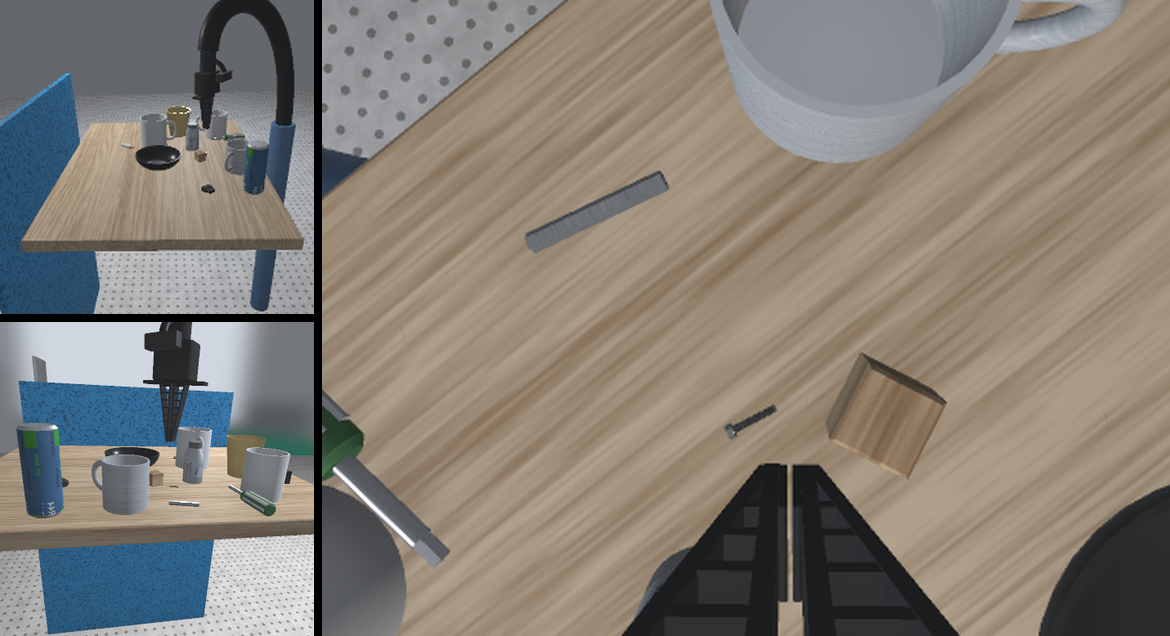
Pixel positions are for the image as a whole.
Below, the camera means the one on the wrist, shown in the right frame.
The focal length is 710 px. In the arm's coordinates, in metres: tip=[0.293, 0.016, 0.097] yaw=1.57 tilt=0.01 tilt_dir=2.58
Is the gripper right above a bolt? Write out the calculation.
Bolt: at (747, 422)
Spot straight below the gripper: (787, 408)
Error right in the picture ≈ -0.014 m
Error up in the picture ≈ -0.005 m
Picture right, in the arm's axes = (cos(yaw), sin(yaw)) = (cos(1.57), sin(1.57)) = (0.001, 1.000)
Picture up, in the arm's axes = (-sin(yaw), cos(yaw)) = (-1.000, 0.001)
Move = error right × picture right + error up × picture up = -0.014 × (0.001, 1.000) + (-0.005) × (-1.000, 0.001) = (0.005, -0.014) m
New position = tip + move = (0.293, 0.016) + (0.005, -0.014) = (0.298, 0.002) m
Distance to move = √(0.005² + (-0.014)²) = 0.015 m
Lined up (within 0.02 m)? 0.015 < 0.02, so yes
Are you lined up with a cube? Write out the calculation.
Cube: at (883, 415)
Spot straight below the gripper: (787, 408)
Error right in the picture ≈ 0.030 m
Error up in the picture ≈ 0.003 m
Picture right, in the arm's axes = (cos(yaw), sin(yaw)) = (cos(1.57), sin(1.57)) = (0.001, 1.000)
Picture up, in the arm's axes = (-sin(yaw), cos(yaw)) = (-1.000, 0.001)
Move = error right × picture right + error up × picture up = 0.030 × (0.001, 1.000) + 0.003 × (-1.000, 0.001) = (-0.003, 0.030) m
New position = tip + move = (0.293, 0.016) + (-0.003, 0.030) = (0.290, 0.046) m
Distance to move = √((-0.003)² + 0.030²) = 0.030 m
Lined up (within 0.02 m)? 0.030 ≥ 0.02, so no
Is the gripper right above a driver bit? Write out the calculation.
Driver bit: at (597, 213)
Spot straight below the gripper: (787, 408)
Error right in the picture ≈ -0.065 m
Error up in the picture ≈ 0.068 m
Picture right, in the arm's axes = (cos(yaw), sin(yaw)) = (cos(1.57), sin(1.57)) = (0.001, 1.000)
Picture up, in the arm's axes = (-sin(yaw), cos(yaw)) = (-1.000, 0.001)
Move = error right × picture right + error up × picture up = -0.065 × (0.001, 1.000) + 0.068 × (-1.000, 0.001) = (-0.068, -0.065) m
New position = tip + move = (0.293, 0.016) + (-0.068, -0.065) = (0.225, -0.049) m
Distance to move = √((-0.068)² + (-0.065)²) = 0.094 m
Lined up (within 0.02 m)? 0.094 ≥ 0.02, so no
